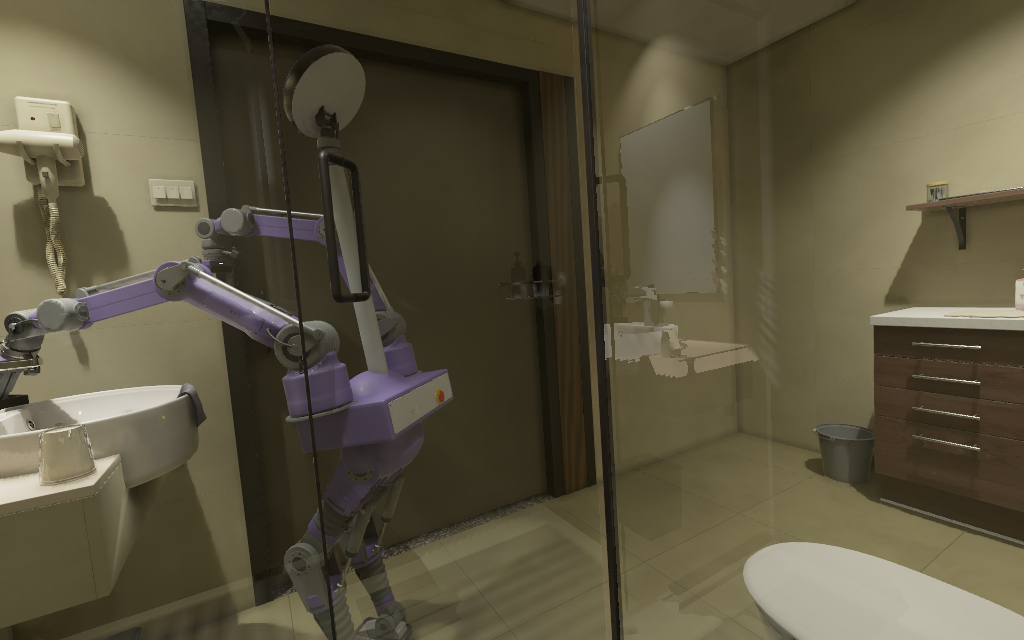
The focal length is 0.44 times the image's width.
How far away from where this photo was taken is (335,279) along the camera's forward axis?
819 mm

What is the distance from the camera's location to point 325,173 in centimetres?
80.5

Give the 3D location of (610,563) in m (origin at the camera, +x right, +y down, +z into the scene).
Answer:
(0.172, 0.425, 0.790)

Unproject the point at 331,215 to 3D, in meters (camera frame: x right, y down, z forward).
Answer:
(-0.324, -0.188, 0.813)

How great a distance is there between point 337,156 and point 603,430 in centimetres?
68.9

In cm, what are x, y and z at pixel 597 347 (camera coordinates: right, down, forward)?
(14.4, 4.6, 76.2)

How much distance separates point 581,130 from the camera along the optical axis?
7.646 feet

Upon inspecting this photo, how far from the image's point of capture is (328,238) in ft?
2.666

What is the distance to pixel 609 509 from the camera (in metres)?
0.777

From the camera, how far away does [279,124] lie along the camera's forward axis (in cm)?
88.2

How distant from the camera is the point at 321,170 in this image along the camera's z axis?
803 millimetres

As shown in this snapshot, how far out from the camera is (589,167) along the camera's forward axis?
73.5 centimetres

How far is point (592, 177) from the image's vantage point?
73.2 centimetres
